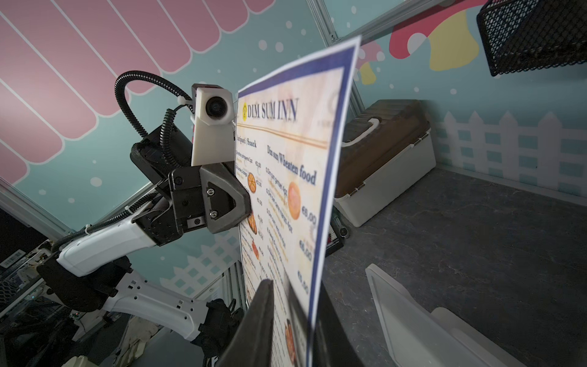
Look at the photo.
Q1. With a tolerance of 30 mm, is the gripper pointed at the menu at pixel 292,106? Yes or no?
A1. no

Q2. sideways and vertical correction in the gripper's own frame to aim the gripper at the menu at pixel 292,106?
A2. right 1 mm, then up 76 mm

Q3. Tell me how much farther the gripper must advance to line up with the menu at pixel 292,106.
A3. 19 mm

